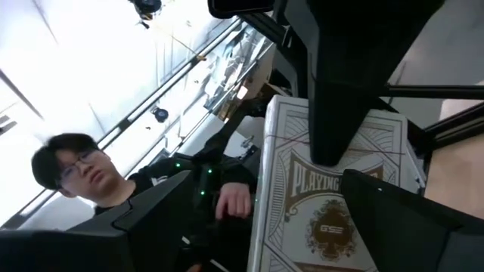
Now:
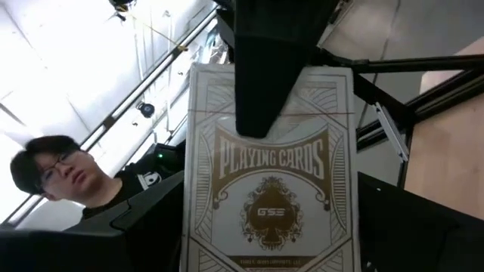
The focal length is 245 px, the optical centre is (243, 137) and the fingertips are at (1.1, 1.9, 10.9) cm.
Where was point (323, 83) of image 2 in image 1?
[382, 125]
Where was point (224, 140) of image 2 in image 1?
[297, 165]
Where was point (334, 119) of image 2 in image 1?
[389, 157]
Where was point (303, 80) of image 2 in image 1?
[366, 121]
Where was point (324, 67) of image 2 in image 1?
[384, 111]
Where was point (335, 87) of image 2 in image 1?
[392, 130]
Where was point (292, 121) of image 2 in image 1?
[354, 155]
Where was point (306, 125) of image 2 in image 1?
[366, 159]
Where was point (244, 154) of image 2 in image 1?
[313, 178]
